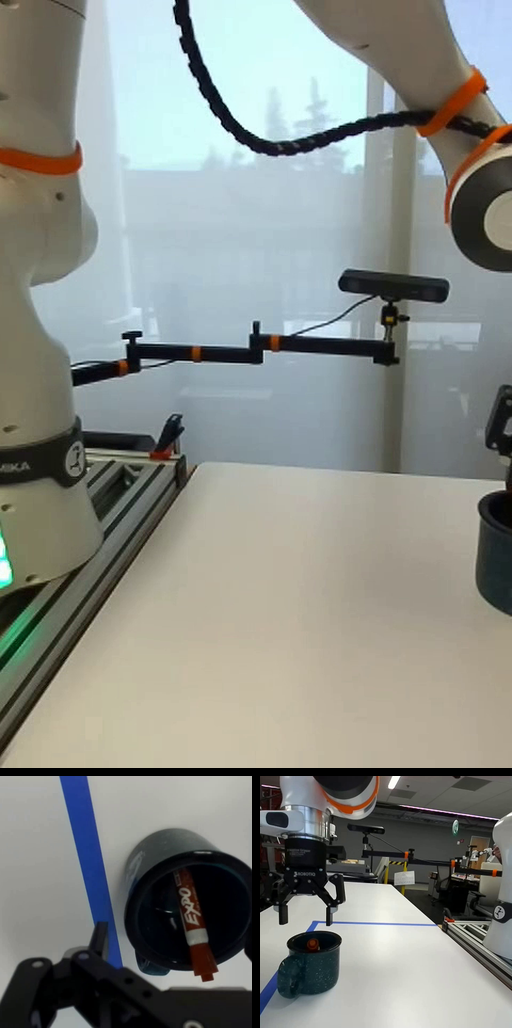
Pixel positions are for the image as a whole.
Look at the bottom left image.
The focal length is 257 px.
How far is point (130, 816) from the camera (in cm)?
24.1
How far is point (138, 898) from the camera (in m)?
0.180
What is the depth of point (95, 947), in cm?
12.6
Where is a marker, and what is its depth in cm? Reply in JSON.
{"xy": [193, 916], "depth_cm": 20.6}
